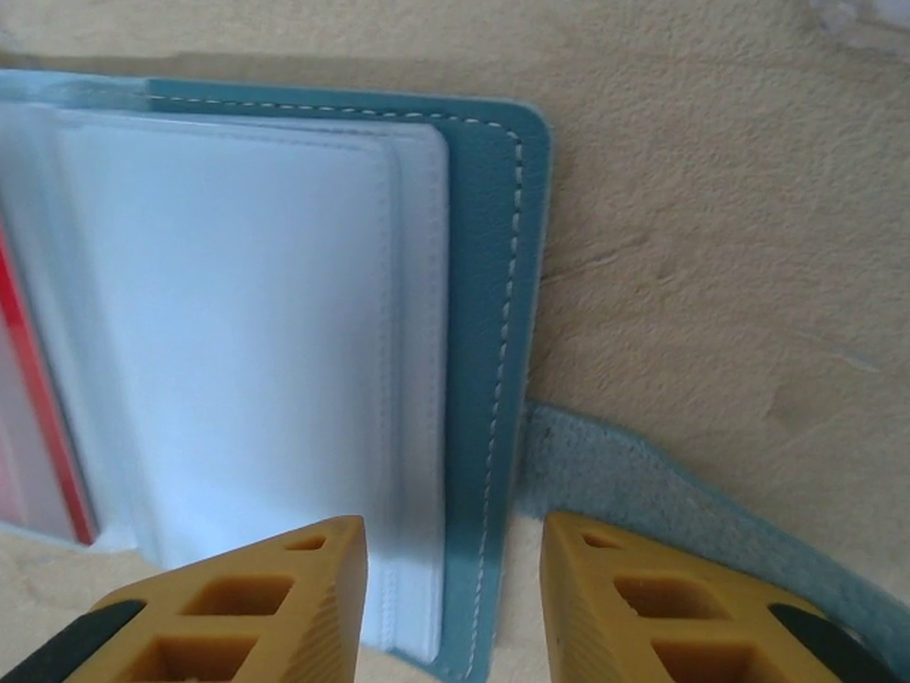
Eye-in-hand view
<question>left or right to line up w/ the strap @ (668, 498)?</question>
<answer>The side of the gripper that the strap @ (668, 498) is on is the right.</answer>
